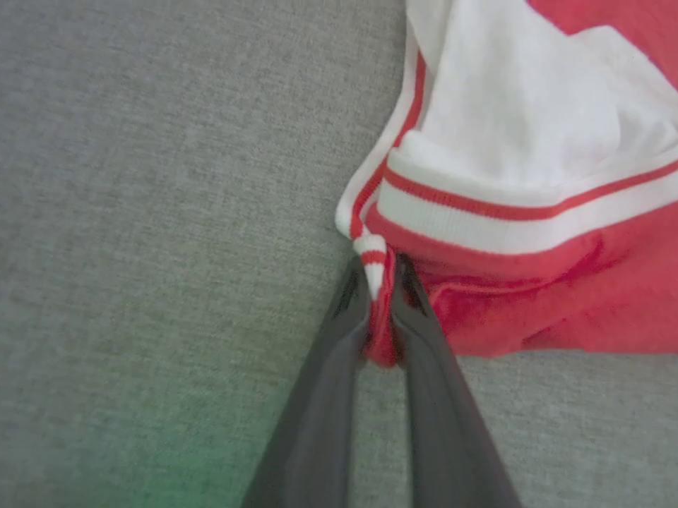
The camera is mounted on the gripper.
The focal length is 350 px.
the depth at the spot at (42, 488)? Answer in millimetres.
around 84mm

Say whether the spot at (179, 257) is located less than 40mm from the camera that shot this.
no

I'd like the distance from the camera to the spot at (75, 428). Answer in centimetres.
around 8.7cm

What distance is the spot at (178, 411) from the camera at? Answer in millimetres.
around 90mm

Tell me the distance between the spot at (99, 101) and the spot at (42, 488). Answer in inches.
around 4.0in

